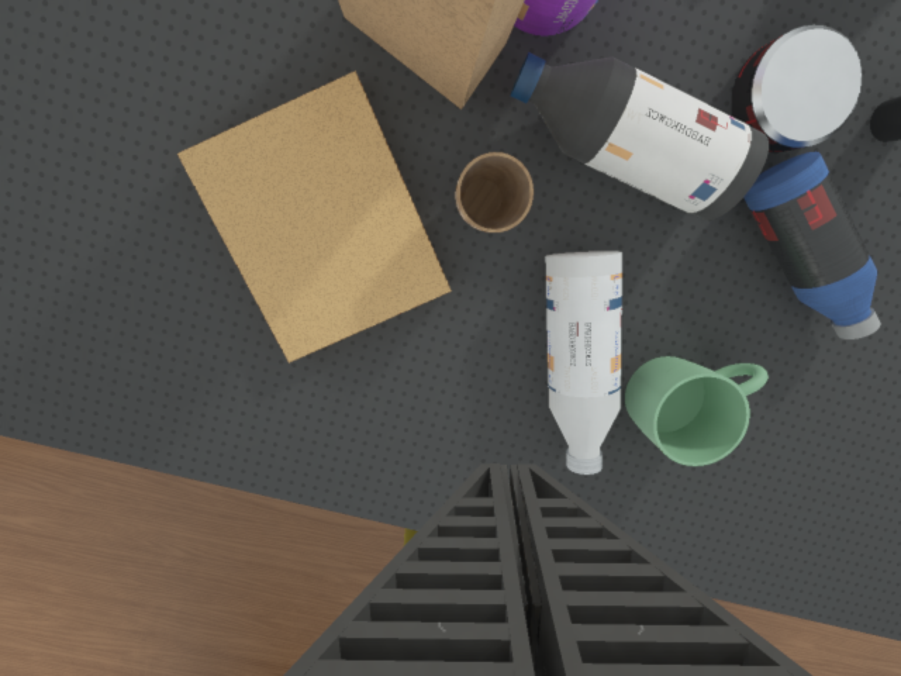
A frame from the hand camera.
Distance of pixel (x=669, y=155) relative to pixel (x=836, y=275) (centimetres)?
~17.2 cm.
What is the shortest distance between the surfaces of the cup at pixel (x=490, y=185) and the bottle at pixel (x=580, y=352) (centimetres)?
~4.3 cm.
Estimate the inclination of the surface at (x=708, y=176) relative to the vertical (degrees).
~62 degrees.
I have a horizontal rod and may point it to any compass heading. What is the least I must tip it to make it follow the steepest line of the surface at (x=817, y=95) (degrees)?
~0 degrees.
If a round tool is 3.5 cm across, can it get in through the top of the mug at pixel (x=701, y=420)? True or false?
True.
